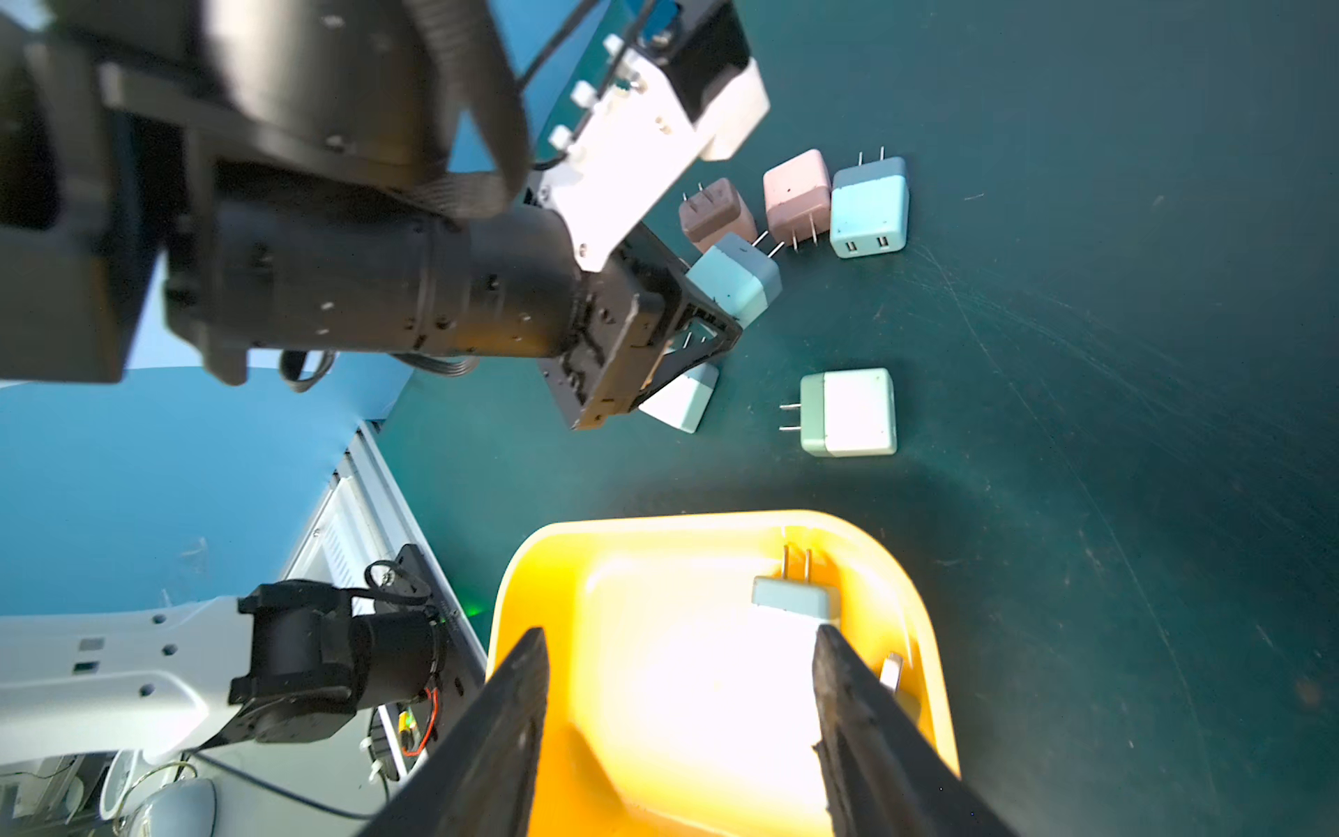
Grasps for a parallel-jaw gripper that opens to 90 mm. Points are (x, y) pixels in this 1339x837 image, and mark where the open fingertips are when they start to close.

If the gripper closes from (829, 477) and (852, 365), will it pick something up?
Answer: Yes

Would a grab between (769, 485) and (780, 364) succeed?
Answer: No

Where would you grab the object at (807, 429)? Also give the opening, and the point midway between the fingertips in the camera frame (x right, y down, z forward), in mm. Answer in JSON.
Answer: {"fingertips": [[793, 424], [919, 415]], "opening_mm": 68, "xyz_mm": [104, 12, 267]}

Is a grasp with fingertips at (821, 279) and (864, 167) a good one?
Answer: Yes

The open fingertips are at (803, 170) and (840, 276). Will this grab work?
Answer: Yes

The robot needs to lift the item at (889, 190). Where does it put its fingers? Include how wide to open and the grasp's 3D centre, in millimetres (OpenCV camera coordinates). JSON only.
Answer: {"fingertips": [[842, 282], [910, 158]], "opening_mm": 83, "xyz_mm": [130, -103, 293]}

